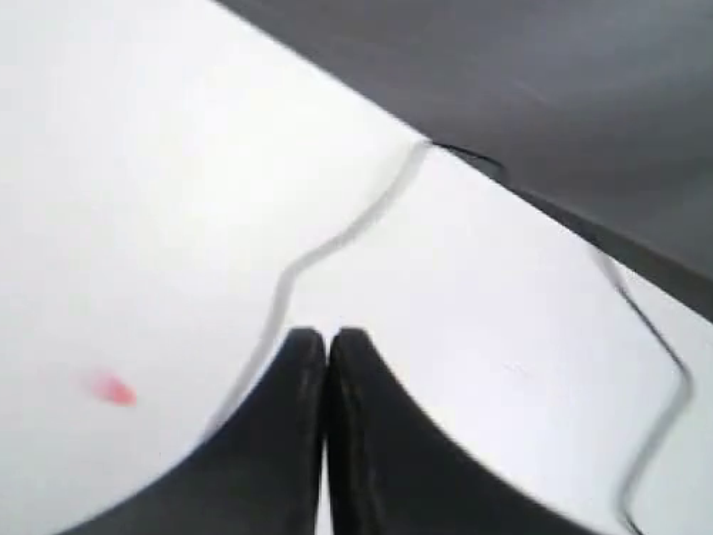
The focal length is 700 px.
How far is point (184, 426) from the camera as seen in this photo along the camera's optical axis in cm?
40.4

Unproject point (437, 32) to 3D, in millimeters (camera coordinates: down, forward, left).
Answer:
(-284, 837, -98)

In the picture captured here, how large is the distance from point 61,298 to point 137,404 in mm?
80

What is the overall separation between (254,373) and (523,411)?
0.566 ft

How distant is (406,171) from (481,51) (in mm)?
380

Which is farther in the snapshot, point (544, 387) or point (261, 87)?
point (261, 87)

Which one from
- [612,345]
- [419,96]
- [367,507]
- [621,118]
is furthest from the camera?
[419,96]

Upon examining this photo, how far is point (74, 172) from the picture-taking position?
45.1cm

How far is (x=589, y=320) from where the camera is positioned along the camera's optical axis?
19.82 inches

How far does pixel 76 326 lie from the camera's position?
0.411 meters

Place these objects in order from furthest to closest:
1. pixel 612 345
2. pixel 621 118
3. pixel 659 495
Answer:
pixel 621 118 → pixel 612 345 → pixel 659 495

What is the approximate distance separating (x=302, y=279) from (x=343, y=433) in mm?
376

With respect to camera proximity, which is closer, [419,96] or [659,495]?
[659,495]

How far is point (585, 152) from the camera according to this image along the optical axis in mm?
877

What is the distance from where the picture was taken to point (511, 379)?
469 millimetres

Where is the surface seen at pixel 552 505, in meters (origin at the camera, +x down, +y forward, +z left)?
(0.141, 0.439, -0.116)

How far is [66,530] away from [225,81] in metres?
0.316

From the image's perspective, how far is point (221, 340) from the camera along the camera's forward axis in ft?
1.410

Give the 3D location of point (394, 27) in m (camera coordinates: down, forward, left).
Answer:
(-0.297, 0.854, -0.048)

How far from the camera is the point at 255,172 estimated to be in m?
0.487

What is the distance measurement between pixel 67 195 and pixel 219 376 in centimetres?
15.5

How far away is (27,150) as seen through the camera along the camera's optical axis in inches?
17.69

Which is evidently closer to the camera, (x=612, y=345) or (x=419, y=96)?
(x=612, y=345)
